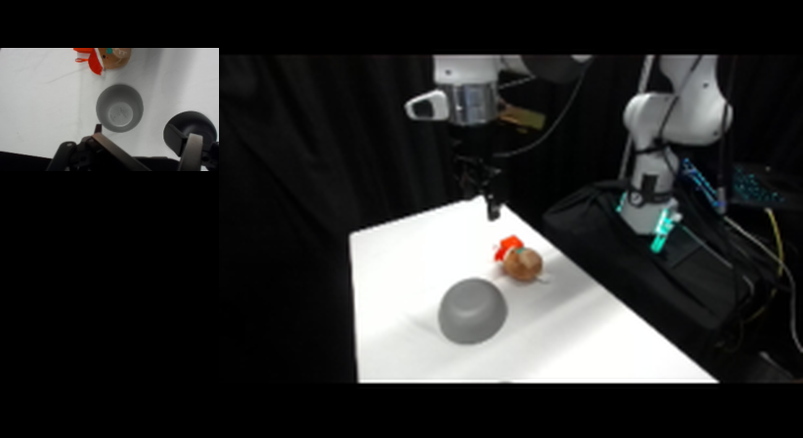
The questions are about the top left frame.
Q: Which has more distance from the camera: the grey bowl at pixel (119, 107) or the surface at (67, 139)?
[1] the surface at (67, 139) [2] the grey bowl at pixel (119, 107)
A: [1] the surface at (67, 139)
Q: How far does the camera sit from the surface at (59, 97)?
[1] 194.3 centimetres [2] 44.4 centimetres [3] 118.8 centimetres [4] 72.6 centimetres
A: [2] 44.4 centimetres
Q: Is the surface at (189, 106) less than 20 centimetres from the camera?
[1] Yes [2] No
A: [2] No
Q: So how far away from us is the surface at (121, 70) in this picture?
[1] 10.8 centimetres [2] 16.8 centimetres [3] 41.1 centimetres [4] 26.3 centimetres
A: [3] 41.1 centimetres
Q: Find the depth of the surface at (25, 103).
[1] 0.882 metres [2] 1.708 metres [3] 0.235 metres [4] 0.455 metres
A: [4] 0.455 metres
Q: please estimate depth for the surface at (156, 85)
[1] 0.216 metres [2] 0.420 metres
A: [2] 0.420 metres
